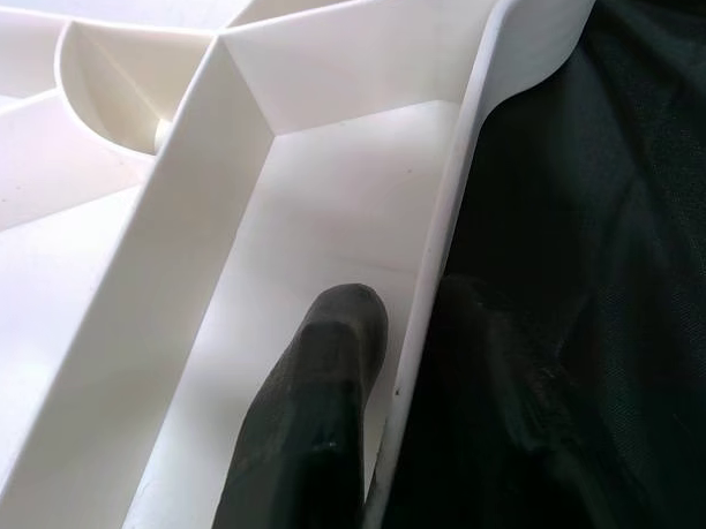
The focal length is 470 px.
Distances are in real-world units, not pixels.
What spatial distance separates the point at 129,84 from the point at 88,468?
0.10 metres

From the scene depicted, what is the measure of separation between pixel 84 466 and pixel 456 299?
0.272 feet

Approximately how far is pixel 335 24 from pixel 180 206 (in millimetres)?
60

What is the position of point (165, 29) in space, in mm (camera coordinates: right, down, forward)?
(-47, -59, 118)

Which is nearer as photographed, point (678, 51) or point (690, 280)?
point (690, 280)

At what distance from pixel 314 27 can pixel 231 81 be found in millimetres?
29

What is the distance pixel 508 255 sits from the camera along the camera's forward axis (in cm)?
11.8

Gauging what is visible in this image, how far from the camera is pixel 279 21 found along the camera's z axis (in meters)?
0.12

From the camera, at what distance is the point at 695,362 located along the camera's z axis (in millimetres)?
101

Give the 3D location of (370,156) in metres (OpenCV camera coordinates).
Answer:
(0.005, -0.033, 0.141)

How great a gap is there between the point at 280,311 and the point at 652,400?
0.294 feet

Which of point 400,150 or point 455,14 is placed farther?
point 400,150

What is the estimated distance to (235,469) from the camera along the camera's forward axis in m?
0.06

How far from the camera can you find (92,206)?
5.97 inches

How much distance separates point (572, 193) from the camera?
0.12 m

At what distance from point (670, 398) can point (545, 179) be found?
61mm

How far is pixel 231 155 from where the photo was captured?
13.5cm

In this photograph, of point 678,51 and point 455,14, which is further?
point 678,51

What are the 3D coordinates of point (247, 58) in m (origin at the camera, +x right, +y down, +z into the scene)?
(-0.029, -0.057, 0.128)

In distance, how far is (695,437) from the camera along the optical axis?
0.10 meters

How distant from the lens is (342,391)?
6.1 cm
